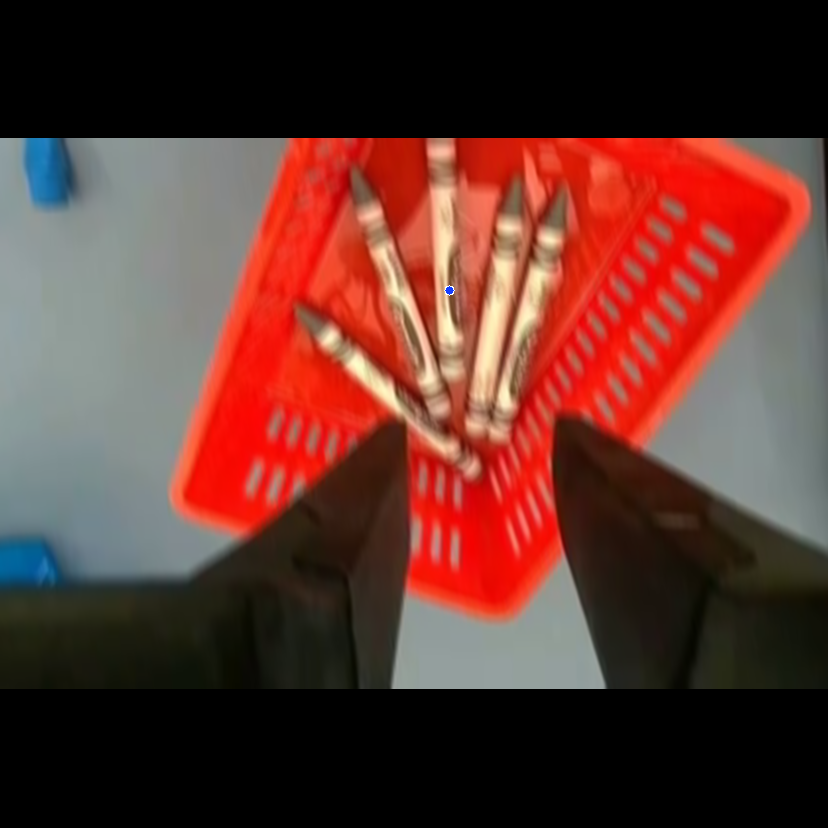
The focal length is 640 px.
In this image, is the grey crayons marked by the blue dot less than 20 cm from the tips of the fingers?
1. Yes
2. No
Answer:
1.
